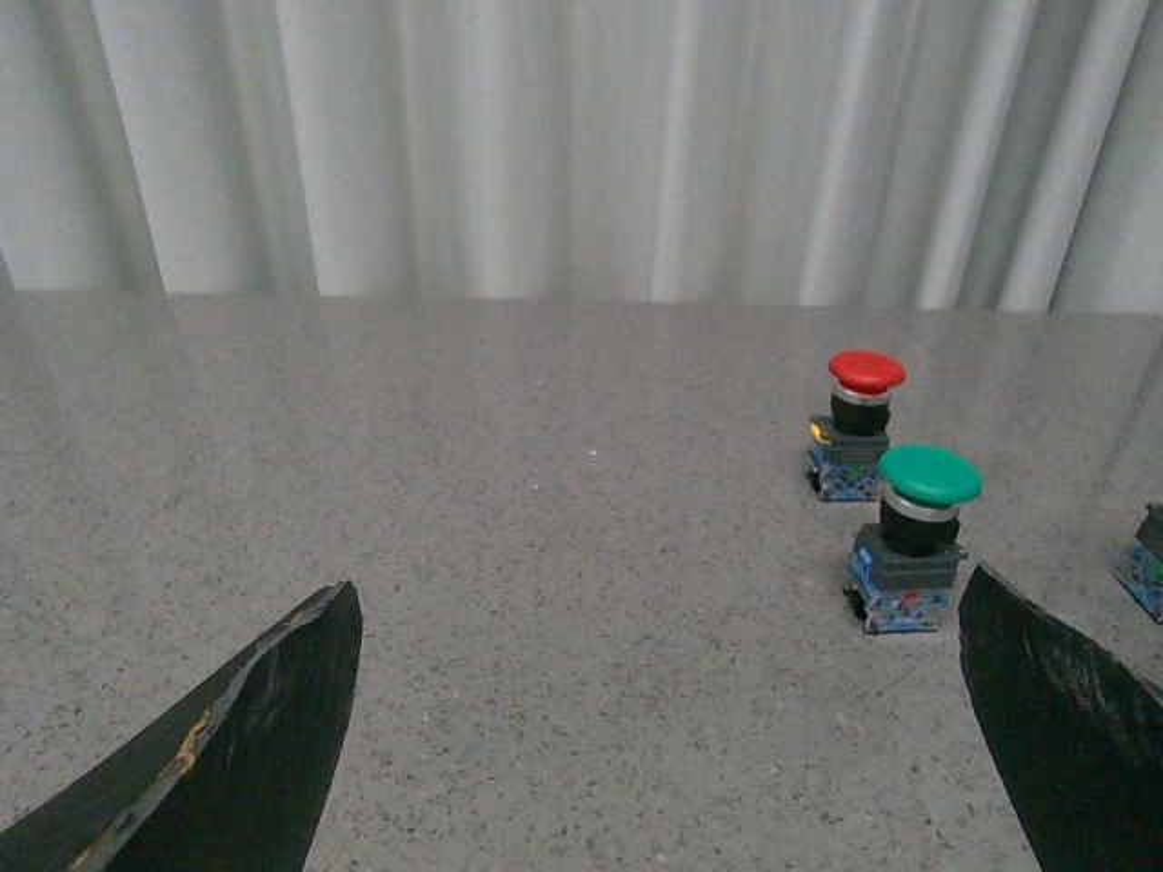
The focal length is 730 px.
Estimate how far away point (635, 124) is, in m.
0.622
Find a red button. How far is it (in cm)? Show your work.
Pixel: (862, 371)
Opposite edges: (831, 371), (904, 371)
Size in the image = 904 - 831 = 73 px
Actual size ~ 3.6 cm
Distance from the camera = focal length * actual size / size in the image = 730 * 3.6 / 73 = 36.0 cm
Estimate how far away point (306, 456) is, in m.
0.430
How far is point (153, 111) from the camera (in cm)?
61.2
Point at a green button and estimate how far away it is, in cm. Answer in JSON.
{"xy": [927, 473], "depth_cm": 27.7}
